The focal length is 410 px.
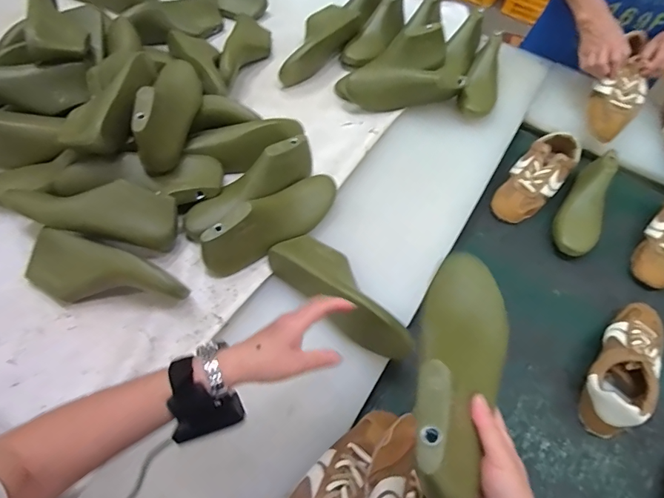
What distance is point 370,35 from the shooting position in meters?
1.039

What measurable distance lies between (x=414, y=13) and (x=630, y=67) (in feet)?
1.642

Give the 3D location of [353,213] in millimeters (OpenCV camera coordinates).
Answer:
(39, -65, 768)

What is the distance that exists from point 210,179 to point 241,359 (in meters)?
0.442

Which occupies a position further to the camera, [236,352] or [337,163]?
[337,163]

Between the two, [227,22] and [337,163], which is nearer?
[337,163]

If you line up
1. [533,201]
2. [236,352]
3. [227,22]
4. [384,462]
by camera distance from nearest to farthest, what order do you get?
[236,352] < [384,462] < [533,201] < [227,22]

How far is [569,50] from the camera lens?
0.995 meters

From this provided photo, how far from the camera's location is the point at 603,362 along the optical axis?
2.113 feet

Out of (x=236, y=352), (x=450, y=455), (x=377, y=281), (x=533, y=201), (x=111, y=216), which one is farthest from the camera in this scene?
(x=533, y=201)

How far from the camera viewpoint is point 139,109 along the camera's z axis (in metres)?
0.640

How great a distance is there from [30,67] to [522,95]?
1.028 metres

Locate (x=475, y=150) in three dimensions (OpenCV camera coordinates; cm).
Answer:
(29.7, -20.4, 85.8)

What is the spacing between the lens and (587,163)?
898mm

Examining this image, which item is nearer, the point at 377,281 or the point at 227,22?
the point at 377,281

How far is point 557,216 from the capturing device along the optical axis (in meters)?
0.845

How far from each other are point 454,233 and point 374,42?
582 millimetres

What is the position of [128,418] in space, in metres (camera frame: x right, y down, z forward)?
(-0.181, 0.151, 0.369)

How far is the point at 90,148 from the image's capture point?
65.2 cm

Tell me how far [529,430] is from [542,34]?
1007mm

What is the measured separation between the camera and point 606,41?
880 millimetres

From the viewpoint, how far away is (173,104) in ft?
2.223

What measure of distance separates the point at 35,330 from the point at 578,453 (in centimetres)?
82.7
